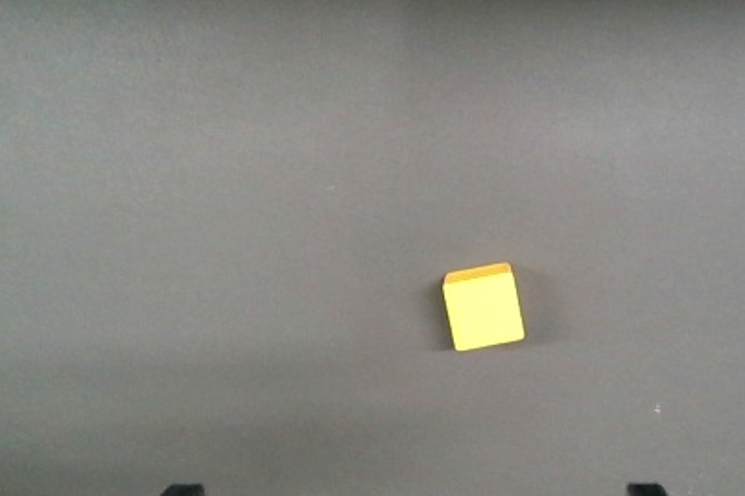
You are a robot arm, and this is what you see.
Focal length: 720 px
how wide would u say the yellow block is
Answer in cm. -> 4.9 centimetres
